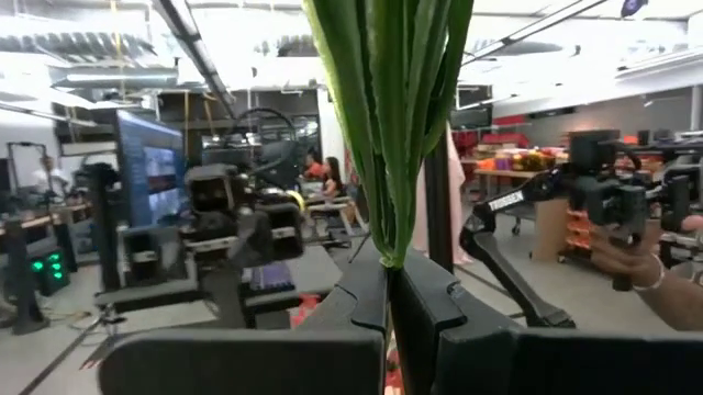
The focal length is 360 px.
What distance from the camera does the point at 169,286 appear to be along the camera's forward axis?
1.121 meters

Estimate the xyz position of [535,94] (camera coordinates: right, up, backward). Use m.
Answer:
(2.613, 1.535, -5.104)

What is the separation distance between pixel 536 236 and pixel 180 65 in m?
4.694

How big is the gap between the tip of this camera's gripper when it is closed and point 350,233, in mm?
4009

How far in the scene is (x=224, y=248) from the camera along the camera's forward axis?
38.3cm

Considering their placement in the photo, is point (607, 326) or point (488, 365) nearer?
point (488, 365)

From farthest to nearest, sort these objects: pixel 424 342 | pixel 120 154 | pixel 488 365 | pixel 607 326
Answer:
pixel 607 326
pixel 120 154
pixel 424 342
pixel 488 365

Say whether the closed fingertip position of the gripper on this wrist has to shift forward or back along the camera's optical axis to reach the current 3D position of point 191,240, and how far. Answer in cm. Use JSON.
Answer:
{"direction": "forward", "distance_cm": 27.4}

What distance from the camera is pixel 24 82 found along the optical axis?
421.3 cm

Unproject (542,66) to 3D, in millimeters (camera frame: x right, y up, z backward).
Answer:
(2646, 1903, -4980)

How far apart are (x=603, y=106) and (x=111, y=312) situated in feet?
19.417

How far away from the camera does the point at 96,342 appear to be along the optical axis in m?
2.825

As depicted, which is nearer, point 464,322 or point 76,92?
point 464,322

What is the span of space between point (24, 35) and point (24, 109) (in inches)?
49.99

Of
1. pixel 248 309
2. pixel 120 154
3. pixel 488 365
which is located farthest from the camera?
pixel 248 309

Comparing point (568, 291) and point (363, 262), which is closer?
point (363, 262)

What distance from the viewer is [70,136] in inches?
183.86

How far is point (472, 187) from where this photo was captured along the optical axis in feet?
18.282

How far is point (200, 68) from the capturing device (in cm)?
353.1

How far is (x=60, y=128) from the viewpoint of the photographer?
4615 mm

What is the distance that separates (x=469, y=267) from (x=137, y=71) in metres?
4.727

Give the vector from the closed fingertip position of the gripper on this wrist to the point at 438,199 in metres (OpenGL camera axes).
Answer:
(0.133, 0.022, -0.495)

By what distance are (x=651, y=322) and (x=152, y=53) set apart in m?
5.320

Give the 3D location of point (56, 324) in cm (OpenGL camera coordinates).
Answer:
(-271.4, -112.4, -320.7)

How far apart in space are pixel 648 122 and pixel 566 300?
345.6 cm

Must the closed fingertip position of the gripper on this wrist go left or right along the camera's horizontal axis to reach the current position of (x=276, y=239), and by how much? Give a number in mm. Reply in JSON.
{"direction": "left", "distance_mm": 98}

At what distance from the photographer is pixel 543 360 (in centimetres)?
3.4
